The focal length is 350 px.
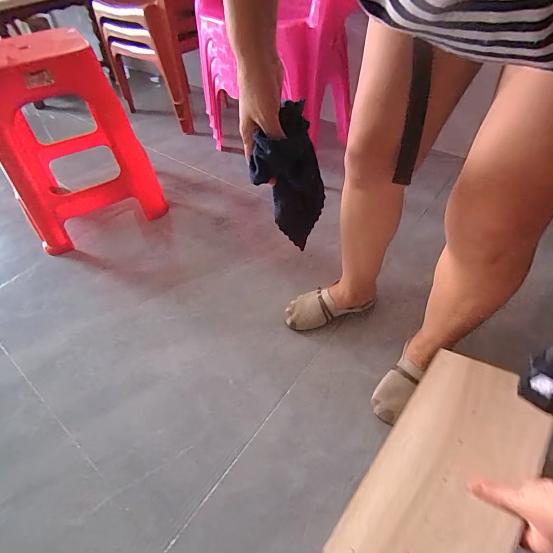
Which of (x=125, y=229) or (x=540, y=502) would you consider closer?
(x=540, y=502)

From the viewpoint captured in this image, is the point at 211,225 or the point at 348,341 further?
the point at 211,225

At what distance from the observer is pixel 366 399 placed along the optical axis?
680mm

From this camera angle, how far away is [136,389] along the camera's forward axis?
0.69m

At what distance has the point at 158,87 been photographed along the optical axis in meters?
1.82

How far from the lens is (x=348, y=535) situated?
0.40 meters

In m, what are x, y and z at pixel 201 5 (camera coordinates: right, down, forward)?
(-0.211, -0.754, 0.930)

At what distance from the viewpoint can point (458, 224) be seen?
0.41 metres

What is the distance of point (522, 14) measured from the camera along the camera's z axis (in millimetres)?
163

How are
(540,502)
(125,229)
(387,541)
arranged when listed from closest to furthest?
(540,502) → (387,541) → (125,229)

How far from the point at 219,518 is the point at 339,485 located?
0.640ft

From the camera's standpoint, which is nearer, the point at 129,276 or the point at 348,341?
the point at 348,341

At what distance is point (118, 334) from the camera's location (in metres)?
0.77

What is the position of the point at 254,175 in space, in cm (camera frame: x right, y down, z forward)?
(-2.6, -12.0, 41.0)

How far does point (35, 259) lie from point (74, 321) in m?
0.26

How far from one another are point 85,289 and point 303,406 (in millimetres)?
589

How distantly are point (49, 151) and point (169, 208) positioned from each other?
0.37m

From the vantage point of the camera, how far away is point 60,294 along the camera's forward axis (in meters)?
0.83

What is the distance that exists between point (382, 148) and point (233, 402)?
508 mm

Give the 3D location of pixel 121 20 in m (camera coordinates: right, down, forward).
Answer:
(-0.573, -0.944, 1.222)

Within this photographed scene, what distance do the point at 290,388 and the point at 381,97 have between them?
1.695 feet

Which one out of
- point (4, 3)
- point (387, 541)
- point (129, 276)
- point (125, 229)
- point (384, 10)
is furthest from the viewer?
point (4, 3)

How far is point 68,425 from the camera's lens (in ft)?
2.11
